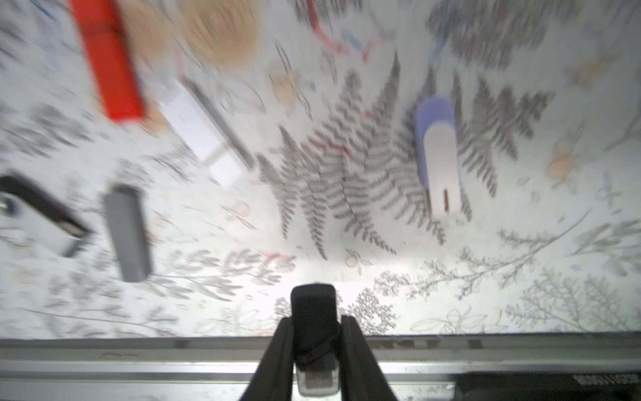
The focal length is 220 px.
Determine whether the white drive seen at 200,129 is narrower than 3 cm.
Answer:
Yes
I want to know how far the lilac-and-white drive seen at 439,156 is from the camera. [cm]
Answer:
Approx. 11.5 cm
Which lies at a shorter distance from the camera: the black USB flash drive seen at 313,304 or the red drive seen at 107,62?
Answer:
The black USB flash drive
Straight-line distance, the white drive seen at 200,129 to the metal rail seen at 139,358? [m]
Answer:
Approx. 0.170 m
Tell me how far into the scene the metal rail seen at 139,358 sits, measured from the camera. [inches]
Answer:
Approx. 6.6 in
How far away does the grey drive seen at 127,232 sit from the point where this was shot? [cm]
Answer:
Approx. 13.4 cm
